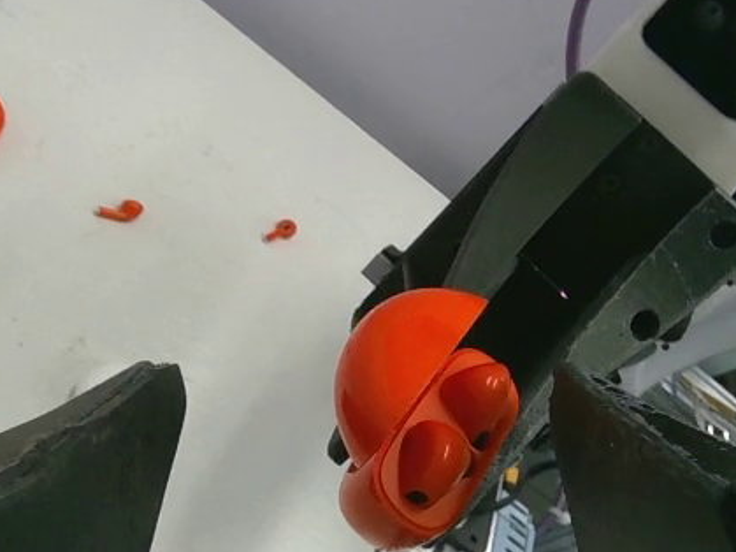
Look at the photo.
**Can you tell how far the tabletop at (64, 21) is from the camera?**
561 millimetres

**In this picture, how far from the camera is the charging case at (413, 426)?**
133 millimetres

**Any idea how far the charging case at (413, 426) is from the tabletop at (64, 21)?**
553 millimetres

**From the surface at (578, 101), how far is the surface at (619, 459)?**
114 millimetres

